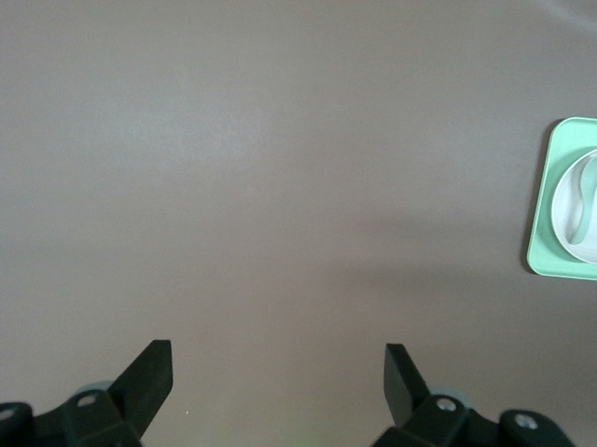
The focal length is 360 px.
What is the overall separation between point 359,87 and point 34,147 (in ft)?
1.805

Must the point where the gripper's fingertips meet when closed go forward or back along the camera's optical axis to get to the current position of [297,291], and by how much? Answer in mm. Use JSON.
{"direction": "forward", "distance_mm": 471}

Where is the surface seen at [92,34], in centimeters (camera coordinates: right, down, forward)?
(-33.5, -31.0, 57.5)

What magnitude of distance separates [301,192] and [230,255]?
0.539 ft

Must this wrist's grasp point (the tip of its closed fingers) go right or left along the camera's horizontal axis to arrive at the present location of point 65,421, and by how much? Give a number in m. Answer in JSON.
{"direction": "left", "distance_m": 0.054}

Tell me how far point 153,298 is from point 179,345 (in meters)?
0.099

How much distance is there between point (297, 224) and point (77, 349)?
1.516 feet

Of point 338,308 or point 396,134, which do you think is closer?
point 396,134

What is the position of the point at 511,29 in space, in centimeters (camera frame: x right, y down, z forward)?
(33.6, -31.7, 57.2)

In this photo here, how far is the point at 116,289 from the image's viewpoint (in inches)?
25.07

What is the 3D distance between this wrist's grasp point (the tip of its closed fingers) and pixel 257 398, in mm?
566

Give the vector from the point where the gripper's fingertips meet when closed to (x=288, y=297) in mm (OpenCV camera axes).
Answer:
(-12, 61, 473)

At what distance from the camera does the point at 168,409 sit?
67.0 cm

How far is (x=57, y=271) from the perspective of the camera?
632 millimetres

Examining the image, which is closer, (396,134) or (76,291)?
(396,134)

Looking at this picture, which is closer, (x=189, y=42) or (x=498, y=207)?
(x=189, y=42)

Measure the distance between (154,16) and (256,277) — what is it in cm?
45.7

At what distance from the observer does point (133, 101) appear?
1.936ft

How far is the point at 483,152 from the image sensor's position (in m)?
0.600

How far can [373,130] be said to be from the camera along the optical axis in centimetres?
59.6

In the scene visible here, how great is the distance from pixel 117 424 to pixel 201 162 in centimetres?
55.2

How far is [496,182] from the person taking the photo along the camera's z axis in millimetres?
607

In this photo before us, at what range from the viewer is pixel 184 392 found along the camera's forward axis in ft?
2.181

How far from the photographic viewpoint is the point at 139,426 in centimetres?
11.9

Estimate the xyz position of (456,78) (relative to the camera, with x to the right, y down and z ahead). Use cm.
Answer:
(25.2, -24.2, 58.3)
